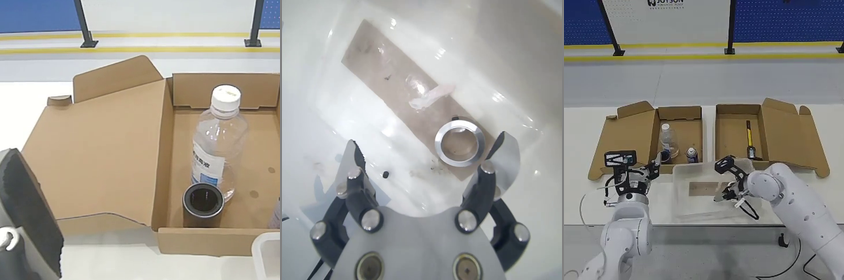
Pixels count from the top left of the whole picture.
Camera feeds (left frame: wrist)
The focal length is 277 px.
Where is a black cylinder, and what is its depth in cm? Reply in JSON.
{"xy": [202, 205], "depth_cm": 35.1}
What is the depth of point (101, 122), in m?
0.498
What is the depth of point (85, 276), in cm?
35.4
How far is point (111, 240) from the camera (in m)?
0.385
